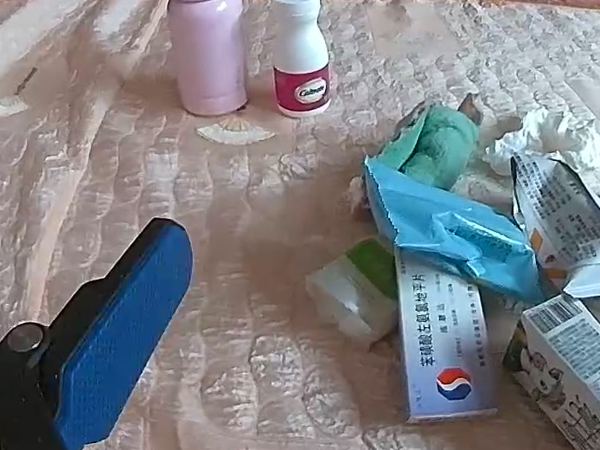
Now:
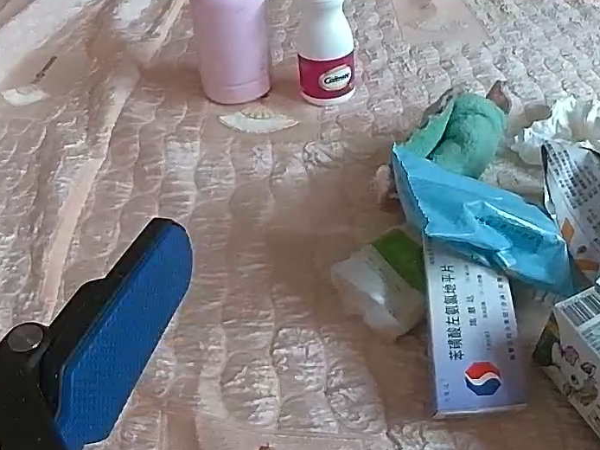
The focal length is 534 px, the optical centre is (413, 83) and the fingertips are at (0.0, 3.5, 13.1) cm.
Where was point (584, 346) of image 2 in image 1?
[551, 352]
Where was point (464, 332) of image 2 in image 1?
[435, 339]
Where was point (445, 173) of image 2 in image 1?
[416, 185]
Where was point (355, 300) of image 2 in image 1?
[330, 309]
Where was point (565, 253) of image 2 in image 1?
[534, 262]
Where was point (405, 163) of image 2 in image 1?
[376, 175]
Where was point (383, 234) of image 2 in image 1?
[356, 245]
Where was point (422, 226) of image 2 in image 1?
[392, 236]
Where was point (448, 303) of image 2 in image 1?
[419, 311]
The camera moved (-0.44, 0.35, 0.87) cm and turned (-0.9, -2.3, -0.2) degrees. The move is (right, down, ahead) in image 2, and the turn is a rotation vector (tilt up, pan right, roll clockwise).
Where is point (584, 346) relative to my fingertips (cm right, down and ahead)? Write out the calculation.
In image 1: (551, 352)
Lens distortion: too large to triangulate
Estimated depth ~ 21.5 cm
Right of the camera ~ 7.8 cm
Down from the camera ~ 12.1 cm
Offset = (right, down, depth) - fingertips = (7.8, 12.1, 21.5) - (0.0, 3.5, 13.1) = (7.8, 8.6, 8.4) cm
Would closing now pinch that exact spot? no
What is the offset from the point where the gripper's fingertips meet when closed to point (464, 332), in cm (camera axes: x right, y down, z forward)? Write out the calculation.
In image 1: (435, 339)
Lens distortion: too large to triangulate
Estimated depth ~ 24.0 cm
Right of the camera ~ 2.5 cm
Down from the camera ~ 12.2 cm
Offset = (right, down, depth) - fingertips = (2.5, 12.2, 24.0) - (0.0, 3.5, 13.1) = (2.5, 8.7, 10.9) cm
Would closing now pinch that exact spot? no
